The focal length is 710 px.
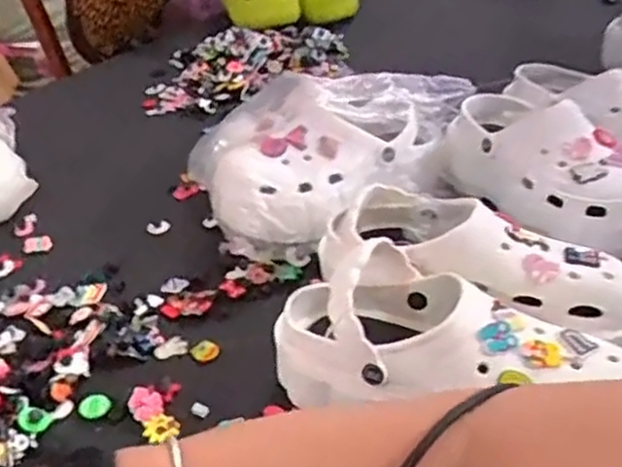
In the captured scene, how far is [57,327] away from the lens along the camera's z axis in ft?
2.152

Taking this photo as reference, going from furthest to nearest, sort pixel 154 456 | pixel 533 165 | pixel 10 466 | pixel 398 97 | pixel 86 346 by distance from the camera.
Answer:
pixel 398 97 > pixel 533 165 > pixel 86 346 > pixel 10 466 > pixel 154 456

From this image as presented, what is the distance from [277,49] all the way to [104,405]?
2.340 ft

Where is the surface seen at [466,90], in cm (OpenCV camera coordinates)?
(18.0, -16.5, 83.9)

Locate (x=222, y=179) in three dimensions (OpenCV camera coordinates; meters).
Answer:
(-0.092, -0.056, 0.733)

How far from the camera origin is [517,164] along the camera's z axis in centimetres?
73.9

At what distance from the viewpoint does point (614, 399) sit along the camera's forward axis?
32.2 cm

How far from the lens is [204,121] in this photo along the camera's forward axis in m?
1.025

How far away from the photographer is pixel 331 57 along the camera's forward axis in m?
1.128

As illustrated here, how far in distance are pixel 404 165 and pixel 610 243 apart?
0.208 m

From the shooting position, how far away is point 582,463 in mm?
308

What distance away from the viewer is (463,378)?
0.486 metres

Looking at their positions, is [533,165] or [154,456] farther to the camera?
[533,165]

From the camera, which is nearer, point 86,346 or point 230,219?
point 86,346

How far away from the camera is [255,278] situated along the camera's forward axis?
698mm

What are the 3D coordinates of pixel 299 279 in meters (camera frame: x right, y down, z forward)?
(-0.011, 0.045, 0.695)

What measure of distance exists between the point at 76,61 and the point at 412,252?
1.368 m

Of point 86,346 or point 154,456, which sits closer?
point 154,456

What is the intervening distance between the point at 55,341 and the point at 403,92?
459 mm

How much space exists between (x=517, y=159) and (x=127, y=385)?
43.9 cm

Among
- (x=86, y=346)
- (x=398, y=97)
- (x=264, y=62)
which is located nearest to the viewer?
(x=86, y=346)

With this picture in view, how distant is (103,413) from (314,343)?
0.191 metres

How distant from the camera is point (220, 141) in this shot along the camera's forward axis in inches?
30.31
